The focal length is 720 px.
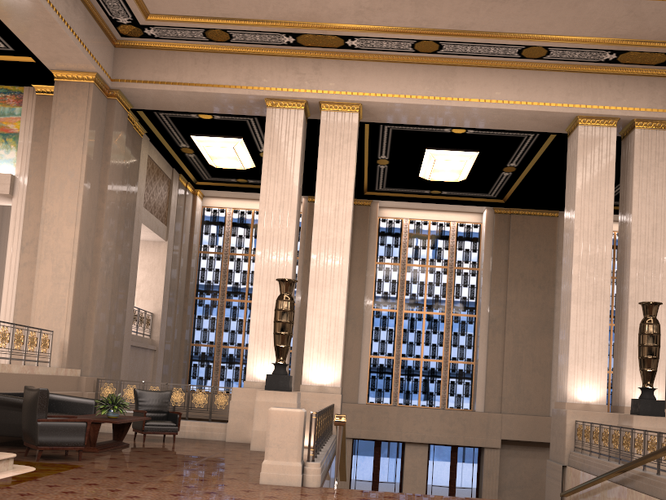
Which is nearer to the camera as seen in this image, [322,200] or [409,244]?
[322,200]

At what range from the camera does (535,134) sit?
49.2ft

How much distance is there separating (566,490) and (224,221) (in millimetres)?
12590

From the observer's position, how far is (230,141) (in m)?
16.5

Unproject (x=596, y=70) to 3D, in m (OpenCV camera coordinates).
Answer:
(4.82, -3.25, 13.52)

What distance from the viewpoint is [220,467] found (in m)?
8.56

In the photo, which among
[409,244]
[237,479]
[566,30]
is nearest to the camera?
[237,479]

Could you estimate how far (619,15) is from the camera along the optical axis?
11939 millimetres

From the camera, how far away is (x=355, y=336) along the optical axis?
64.4 ft

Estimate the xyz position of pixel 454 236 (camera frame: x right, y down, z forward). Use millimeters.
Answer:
(3476, -360, 20660)

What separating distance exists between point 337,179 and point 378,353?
7.94 metres

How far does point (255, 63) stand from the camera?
1381 cm

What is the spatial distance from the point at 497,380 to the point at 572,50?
9.40m

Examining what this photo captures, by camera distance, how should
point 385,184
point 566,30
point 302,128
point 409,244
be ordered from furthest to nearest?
point 409,244 → point 385,184 → point 302,128 → point 566,30

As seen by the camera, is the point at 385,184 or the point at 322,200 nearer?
the point at 322,200

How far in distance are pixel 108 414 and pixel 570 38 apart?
31.9 ft

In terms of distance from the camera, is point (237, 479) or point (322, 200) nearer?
point (237, 479)

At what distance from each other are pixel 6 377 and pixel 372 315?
1169 cm

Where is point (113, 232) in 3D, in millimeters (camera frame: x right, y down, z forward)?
(-4210, -329, 14002)

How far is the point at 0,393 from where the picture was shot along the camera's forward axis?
9.57 metres

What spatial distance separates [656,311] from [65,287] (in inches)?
391

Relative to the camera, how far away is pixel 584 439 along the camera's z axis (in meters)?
11.6

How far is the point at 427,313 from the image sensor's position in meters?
20.3
